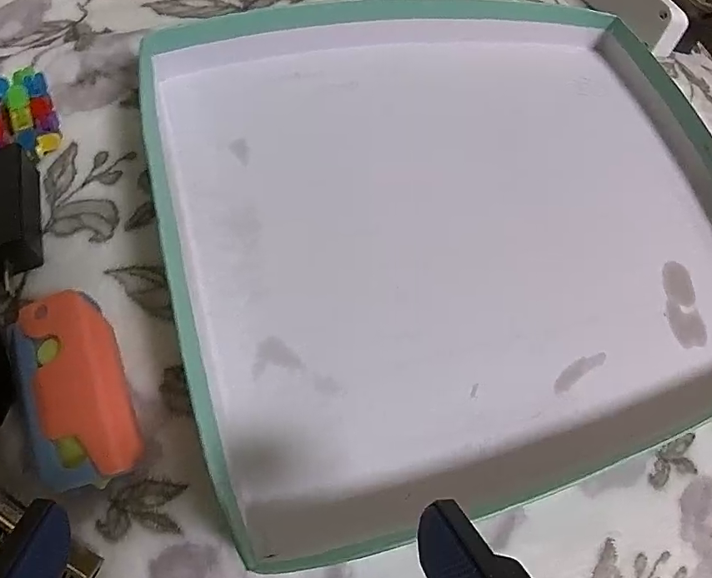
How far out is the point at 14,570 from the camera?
64 mm

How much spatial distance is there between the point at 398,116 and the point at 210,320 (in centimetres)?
13.1

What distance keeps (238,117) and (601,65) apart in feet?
0.772

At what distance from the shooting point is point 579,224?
0.727 feet

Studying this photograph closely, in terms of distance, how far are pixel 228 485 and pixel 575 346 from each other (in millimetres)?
144

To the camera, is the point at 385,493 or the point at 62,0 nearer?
the point at 385,493

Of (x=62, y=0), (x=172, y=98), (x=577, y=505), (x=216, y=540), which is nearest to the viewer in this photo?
(x=216, y=540)

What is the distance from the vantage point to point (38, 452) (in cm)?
13.5

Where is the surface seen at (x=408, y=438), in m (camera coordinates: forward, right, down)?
(0.171, 0.019, 0.051)

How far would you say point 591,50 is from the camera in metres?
0.291

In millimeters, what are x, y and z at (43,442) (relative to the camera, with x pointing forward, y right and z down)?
(137, -100, 48)

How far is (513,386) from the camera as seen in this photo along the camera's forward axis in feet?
0.605

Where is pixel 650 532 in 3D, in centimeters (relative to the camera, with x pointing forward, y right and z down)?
(16.9, 12.8, 9.0)

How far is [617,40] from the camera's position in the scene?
0.278 meters

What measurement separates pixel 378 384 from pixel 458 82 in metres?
0.166

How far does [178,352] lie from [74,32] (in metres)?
0.222

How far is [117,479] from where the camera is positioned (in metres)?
0.152

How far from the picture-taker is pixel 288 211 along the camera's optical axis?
0.203 metres

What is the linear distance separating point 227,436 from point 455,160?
6.06 inches

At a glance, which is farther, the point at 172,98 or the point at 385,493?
the point at 172,98

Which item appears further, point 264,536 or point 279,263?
point 279,263

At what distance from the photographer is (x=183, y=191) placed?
0.202 meters

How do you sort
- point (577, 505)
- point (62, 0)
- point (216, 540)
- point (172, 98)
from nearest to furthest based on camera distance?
point (216, 540) → point (577, 505) → point (172, 98) → point (62, 0)
